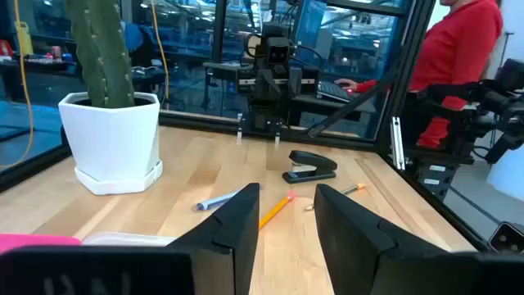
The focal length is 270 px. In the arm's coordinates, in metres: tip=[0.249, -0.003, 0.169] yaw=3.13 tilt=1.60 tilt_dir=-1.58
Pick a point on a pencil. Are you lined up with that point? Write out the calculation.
Pencil: at (277, 211)
Going straight down, the gripper lands: below the picture
Gap right in the picture ≈ 0.036 m
Gap up in the picture ≈ 0.273 m
Picture right, in the arm's axes = (cos(yaw), sin(yaw)) = (cos(3.13), sin(3.13)) = (-1.000, 0.012)
Picture up, in the arm's axes = (-sin(yaw), cos(yaw)) = (-0.012, -1.000)
Move = gap right × picture right + gap up × picture up = 0.036 × (-1.000, 0.012) + 0.273 × (-0.012, -1.000) = (-0.039, -0.273) m
Target = tip + move = (0.249, -0.003) + (-0.039, -0.273) = (0.210, -0.276) m
Length of the move = √((-0.039)² + (-0.273)²) = 0.276 m
Lined up (within 0.02 m)? 0.276 ≥ 0.02, so no
